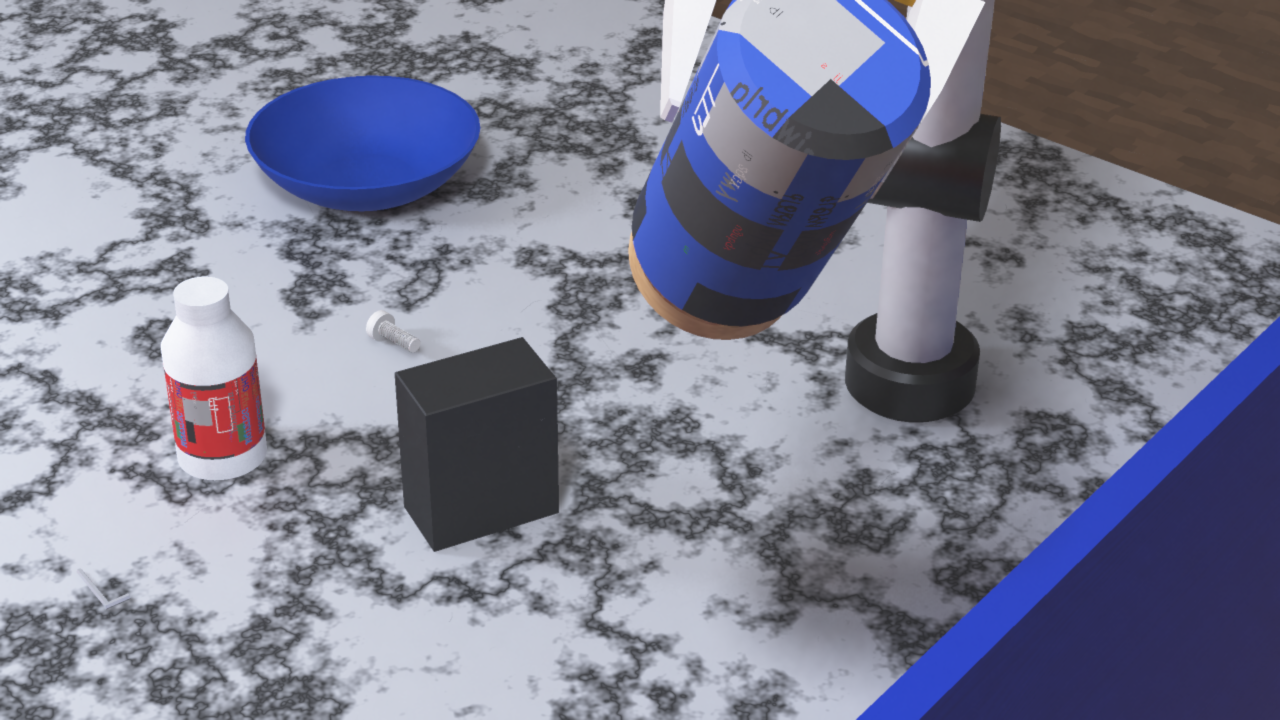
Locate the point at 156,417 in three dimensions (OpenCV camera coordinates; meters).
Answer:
(-0.290, 0.035, 1.253)

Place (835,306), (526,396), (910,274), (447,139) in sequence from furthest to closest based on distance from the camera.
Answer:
(447,139) > (835,306) > (910,274) > (526,396)

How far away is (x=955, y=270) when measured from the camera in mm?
1218

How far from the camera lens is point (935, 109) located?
115.2 cm

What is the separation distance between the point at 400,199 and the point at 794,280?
0.70m

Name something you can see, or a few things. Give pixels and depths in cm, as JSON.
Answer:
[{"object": "bottle", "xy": [212, 384], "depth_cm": 116.6}, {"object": "bowl", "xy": [363, 140], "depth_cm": 151.7}]

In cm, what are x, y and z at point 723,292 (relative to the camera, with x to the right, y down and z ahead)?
(3.0, -2.5, 76.2)

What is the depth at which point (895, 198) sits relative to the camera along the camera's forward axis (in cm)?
118.2

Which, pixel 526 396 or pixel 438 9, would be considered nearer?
pixel 526 396

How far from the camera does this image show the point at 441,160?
148.7cm

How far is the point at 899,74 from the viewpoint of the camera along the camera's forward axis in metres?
0.69

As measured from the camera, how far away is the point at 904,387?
4.060 feet

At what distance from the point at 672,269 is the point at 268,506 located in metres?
0.49

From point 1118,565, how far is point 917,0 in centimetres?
32.7

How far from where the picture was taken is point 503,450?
3.731ft

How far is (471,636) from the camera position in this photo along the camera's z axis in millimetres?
1099

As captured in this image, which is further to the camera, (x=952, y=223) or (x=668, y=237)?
(x=952, y=223)

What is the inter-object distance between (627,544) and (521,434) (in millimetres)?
88
